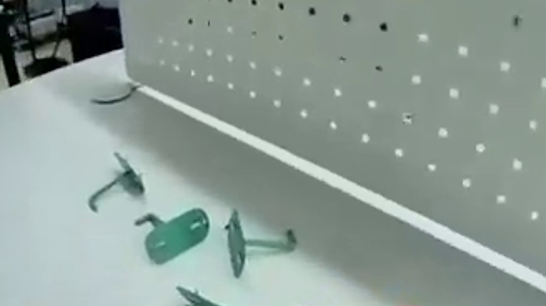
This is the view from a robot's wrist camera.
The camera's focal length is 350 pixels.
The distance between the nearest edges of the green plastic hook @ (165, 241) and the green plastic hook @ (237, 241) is 13mm.
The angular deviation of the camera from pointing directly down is 56 deg.
